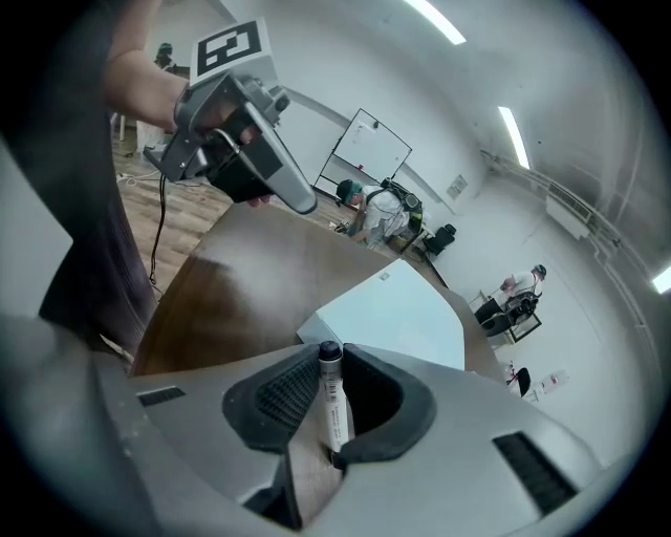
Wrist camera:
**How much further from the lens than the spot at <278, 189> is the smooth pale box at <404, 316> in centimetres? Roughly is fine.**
about 11 cm

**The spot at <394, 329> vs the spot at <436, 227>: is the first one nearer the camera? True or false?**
true

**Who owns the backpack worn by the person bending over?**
Can't tell from the photo.

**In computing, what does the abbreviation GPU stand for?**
Graphics processing unit

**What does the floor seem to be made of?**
It looks like wood or wood-effect planks.

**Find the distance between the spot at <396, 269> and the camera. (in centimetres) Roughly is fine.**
about 34 cm

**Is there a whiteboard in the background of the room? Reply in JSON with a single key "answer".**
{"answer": "yes"}

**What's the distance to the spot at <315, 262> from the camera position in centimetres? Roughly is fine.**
about 31 cm

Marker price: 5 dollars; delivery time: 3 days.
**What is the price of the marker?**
5 dollars

